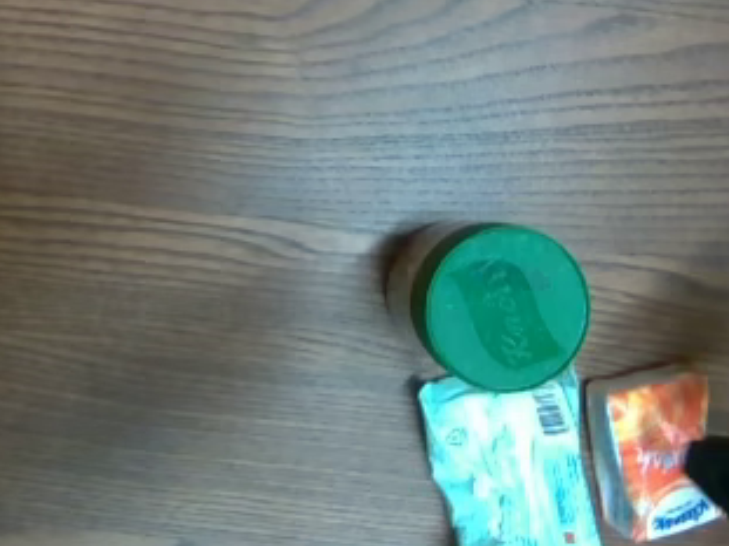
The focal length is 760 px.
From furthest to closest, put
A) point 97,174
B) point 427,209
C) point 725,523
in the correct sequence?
point 725,523
point 427,209
point 97,174

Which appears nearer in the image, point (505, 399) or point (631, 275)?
point (505, 399)

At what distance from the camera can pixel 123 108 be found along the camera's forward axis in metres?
0.355

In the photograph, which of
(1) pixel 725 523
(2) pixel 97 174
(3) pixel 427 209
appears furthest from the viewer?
(1) pixel 725 523

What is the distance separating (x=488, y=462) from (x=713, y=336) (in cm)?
13.8

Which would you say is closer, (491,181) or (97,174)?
(97,174)

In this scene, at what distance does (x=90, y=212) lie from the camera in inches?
14.05

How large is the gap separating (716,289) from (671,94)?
3.99 inches

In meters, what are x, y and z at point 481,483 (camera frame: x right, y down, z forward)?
(0.054, 0.099, 0.369)

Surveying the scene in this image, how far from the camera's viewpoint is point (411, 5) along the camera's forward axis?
0.371 m

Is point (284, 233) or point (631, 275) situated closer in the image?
point (284, 233)

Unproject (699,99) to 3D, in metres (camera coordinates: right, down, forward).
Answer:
(0.167, -0.088, 0.395)

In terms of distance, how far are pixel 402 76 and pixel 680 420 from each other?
0.211 metres

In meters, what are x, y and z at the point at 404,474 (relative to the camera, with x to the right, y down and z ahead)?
(0.019, 0.100, 0.388)

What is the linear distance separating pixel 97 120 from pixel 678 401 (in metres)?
0.308

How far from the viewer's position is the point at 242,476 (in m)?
0.378

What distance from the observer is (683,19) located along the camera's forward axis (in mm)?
391

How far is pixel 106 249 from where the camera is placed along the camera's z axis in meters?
0.359

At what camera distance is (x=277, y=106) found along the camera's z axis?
0.366 meters

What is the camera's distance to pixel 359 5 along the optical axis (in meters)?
0.368

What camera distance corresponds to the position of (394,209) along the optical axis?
1.238 ft

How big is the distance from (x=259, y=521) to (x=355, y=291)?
124 millimetres
